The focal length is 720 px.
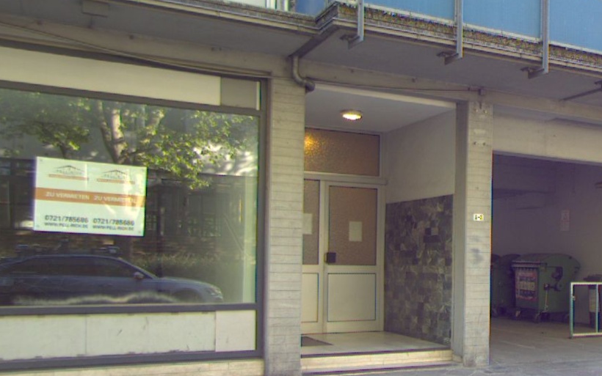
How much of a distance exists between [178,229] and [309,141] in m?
3.53

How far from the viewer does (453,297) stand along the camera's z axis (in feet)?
30.3

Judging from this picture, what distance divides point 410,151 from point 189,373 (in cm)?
452

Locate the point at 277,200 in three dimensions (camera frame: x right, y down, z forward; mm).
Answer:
(-230, 141, 8473)

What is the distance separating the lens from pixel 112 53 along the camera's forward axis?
8.19m

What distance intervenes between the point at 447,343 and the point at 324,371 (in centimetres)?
188

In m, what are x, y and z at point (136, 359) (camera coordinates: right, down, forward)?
(-1.67, 1.74, 8.00)

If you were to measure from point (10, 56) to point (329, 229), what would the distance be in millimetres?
4986

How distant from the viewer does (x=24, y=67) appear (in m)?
7.93

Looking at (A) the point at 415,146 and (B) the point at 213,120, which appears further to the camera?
(A) the point at 415,146

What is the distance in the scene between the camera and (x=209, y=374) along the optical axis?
8192mm

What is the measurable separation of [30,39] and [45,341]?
9.31ft

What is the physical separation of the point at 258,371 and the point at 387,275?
11.8 feet

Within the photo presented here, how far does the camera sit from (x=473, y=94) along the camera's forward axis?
9.35 m

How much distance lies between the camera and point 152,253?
17827 millimetres

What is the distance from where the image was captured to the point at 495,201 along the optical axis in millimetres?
18046

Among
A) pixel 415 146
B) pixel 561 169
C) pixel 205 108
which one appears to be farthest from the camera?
pixel 561 169

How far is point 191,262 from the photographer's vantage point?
12.4 metres

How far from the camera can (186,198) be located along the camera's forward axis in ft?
42.6

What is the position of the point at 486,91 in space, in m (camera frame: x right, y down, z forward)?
(2.44, -1.25, 9.44)

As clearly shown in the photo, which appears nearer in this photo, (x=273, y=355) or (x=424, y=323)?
(x=273, y=355)

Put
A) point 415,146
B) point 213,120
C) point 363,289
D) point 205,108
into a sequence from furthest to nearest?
point 363,289
point 415,146
point 213,120
point 205,108
